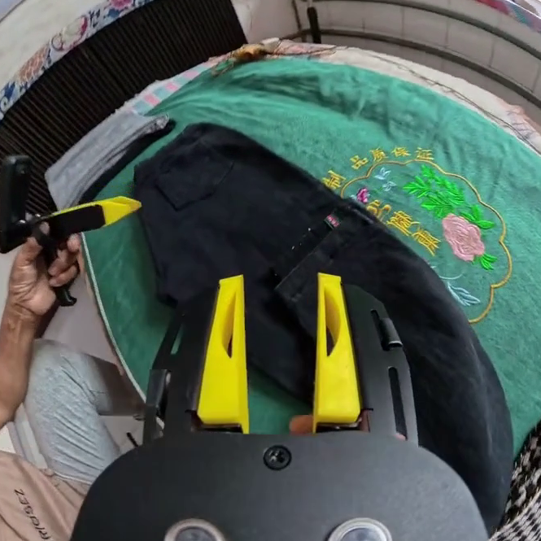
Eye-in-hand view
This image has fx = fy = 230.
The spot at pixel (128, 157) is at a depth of 22.7in.
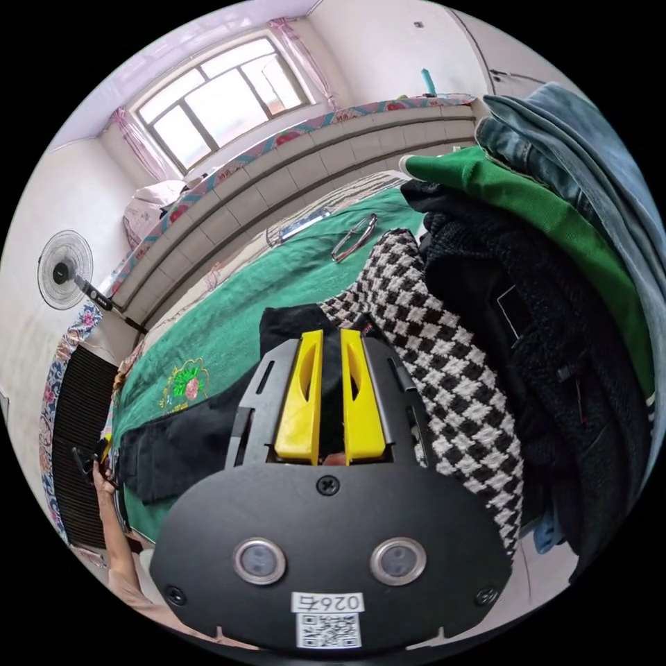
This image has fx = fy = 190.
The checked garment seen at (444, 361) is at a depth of 7.1in.
